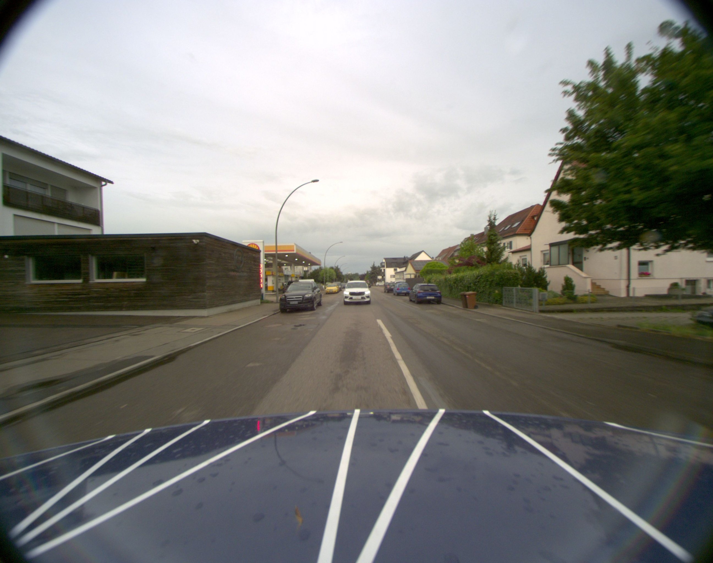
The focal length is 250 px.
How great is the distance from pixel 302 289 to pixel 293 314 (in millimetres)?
3534

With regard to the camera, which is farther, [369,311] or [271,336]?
[369,311]

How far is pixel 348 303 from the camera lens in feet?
55.3

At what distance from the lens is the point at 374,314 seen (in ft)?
40.1

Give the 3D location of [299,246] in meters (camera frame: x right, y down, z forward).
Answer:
(-7.02, -4.61, 30.35)

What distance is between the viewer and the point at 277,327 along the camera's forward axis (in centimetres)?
988

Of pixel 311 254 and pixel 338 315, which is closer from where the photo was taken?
pixel 338 315

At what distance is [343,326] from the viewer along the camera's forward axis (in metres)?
9.51

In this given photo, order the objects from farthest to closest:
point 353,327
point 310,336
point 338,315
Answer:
point 338,315 → point 353,327 → point 310,336

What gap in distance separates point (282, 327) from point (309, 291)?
5.09 metres

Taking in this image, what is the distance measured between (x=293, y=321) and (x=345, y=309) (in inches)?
173

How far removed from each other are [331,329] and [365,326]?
1.26 m

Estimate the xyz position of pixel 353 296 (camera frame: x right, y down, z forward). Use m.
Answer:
(-0.28, 0.81, 16.75)

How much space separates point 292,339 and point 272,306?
34.2 ft

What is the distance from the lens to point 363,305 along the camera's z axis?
17028 mm

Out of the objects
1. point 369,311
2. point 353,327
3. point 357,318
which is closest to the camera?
point 353,327

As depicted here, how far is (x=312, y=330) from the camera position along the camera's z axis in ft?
29.2

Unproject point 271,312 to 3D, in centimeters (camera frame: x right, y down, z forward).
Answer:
(-492, 160, 1428)

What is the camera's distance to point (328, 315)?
12640 mm

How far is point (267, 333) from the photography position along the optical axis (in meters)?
8.49

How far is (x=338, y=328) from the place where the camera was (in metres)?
9.15

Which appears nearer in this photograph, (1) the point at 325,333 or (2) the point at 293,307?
(1) the point at 325,333

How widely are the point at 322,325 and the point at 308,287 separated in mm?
6545
